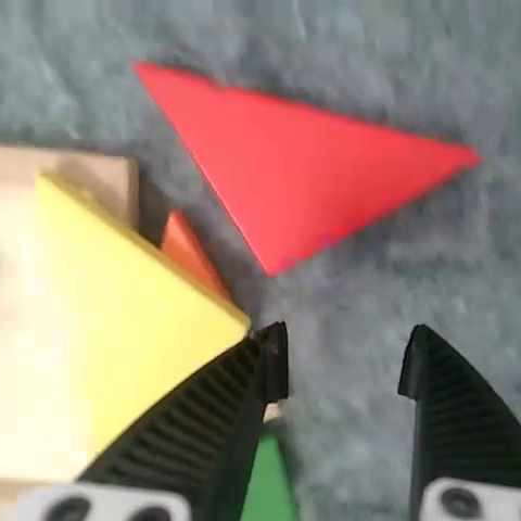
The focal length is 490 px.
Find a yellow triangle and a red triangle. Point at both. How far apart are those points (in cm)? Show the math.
Yellow triangle: at (128, 314), depth ≈ 14.5 cm
Red triangle: at (302, 163), depth ≈ 13.7 cm
Difference across the image ≈ 6.7 cm
Depth difference = 14.5 - 13.7 = 0.8 cm
Straight-line distance = √(difference across the image² + depth difference²) = √(6.7² + 0.8²) = 6.7 cm
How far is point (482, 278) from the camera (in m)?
0.15
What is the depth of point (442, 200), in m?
0.14
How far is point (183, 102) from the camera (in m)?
0.13
